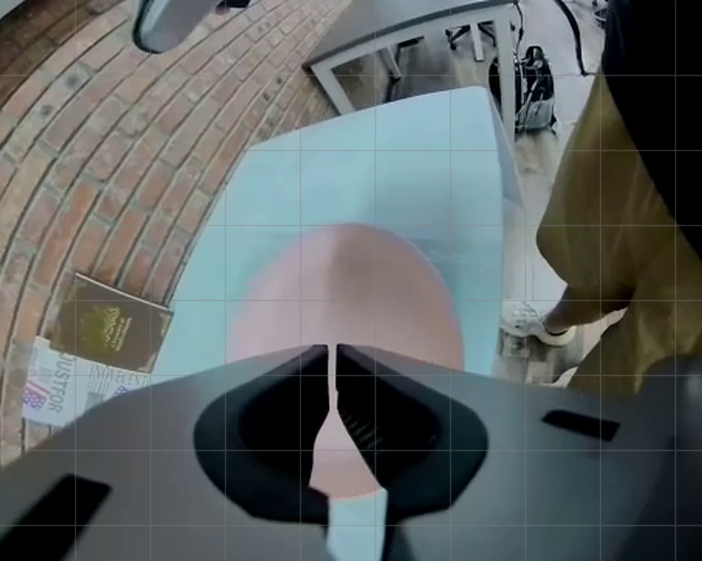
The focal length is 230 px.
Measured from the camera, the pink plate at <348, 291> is 10.6 in away.
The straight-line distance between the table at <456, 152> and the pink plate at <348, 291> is 9.3 in.
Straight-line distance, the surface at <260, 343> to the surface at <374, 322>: 6.2 in.
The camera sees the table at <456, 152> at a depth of 10.9 in.
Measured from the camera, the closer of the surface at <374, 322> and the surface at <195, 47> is the surface at <374, 322>.
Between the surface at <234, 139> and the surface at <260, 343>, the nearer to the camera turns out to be the surface at <260, 343>.
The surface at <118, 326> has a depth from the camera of 14.3 in.
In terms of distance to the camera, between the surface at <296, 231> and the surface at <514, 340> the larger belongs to the surface at <514, 340>.
